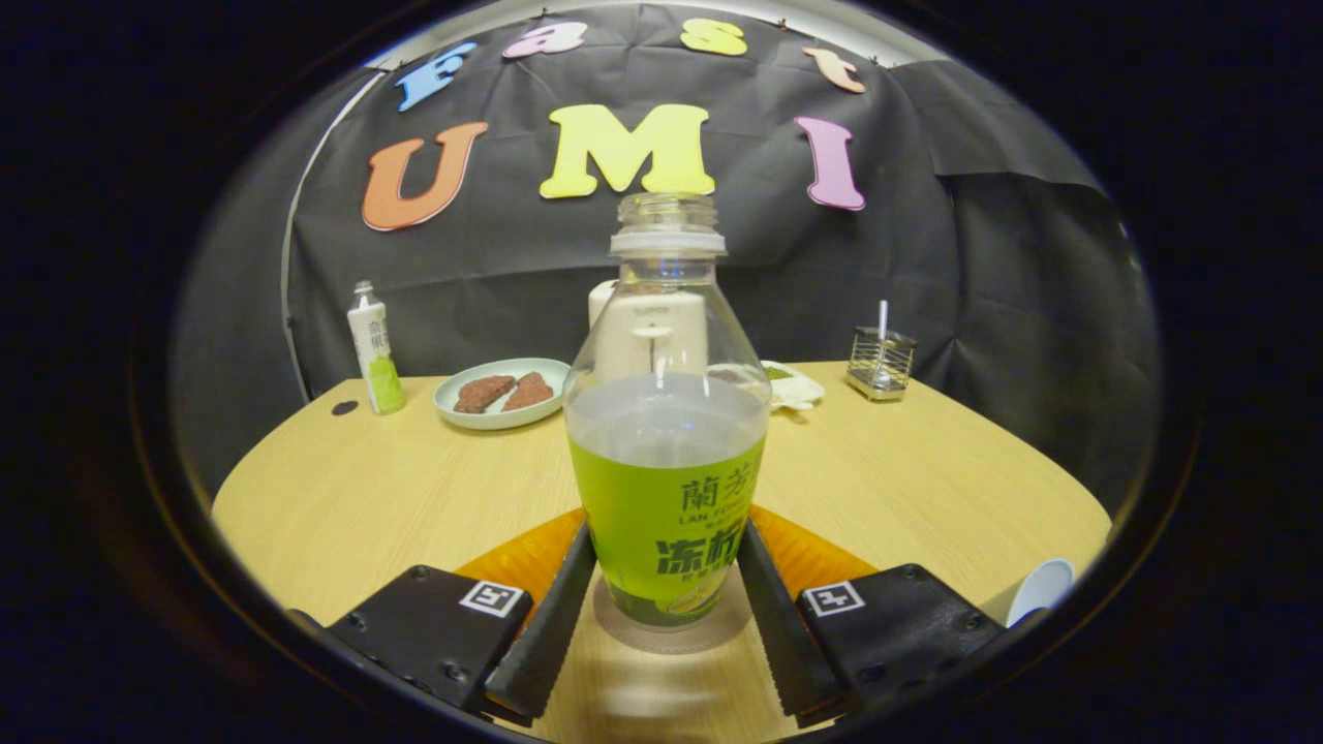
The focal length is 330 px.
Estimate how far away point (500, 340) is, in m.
0.537
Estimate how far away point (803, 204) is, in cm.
55.6
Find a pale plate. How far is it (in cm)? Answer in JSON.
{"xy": [517, 368], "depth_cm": 46.8}
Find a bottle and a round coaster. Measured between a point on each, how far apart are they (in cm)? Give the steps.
Bottle: pixel (668, 389), depth ≈ 7.8 cm
Round coaster: pixel (718, 621), depth ≈ 12.6 cm
Difference across the image ≈ 14.5 cm
Depth difference = 12.6 - 7.8 = 4.8 cm
Distance = √(difference across the image² + depth difference²) = √(14.5² + 4.8²) = 15.3 cm
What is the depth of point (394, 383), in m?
0.337
